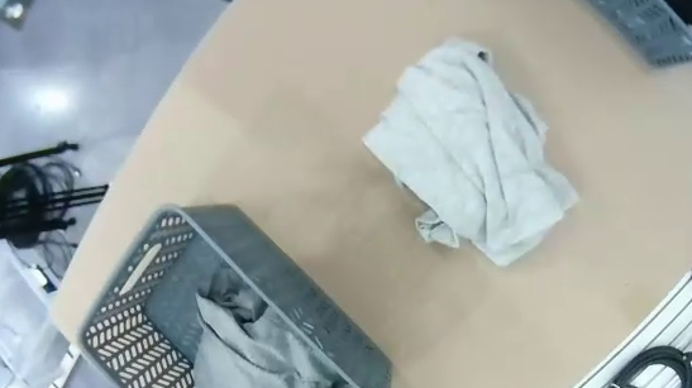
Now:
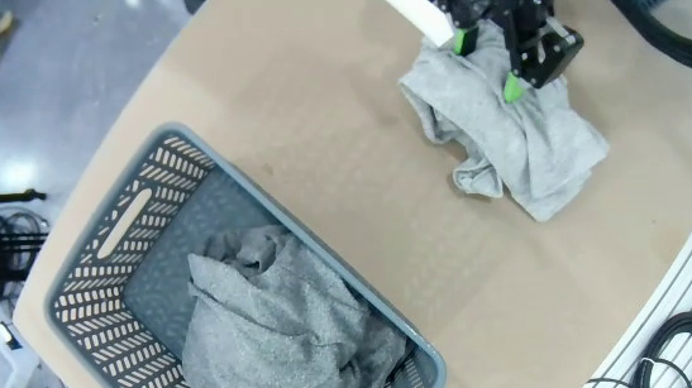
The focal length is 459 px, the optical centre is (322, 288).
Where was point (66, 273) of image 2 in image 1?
[94, 312]
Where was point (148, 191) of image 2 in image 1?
[158, 245]
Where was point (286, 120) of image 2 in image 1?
[283, 169]
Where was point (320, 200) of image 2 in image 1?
[311, 245]
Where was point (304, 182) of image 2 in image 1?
[297, 228]
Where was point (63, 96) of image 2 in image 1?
[92, 50]
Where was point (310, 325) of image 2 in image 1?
[293, 364]
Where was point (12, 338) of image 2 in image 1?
[47, 282]
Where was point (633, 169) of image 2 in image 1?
[614, 236]
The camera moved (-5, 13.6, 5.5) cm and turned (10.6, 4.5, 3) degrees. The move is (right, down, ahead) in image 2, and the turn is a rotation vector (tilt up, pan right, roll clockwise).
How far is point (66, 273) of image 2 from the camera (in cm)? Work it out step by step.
Same point in image 1: (94, 312)
Lens distortion: too large to triangulate
Estimated depth ≈ 36.9 cm
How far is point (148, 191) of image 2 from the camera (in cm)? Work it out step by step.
Same point in image 1: (158, 245)
Lens distortion: too large to triangulate
Estimated depth ≈ 38.7 cm
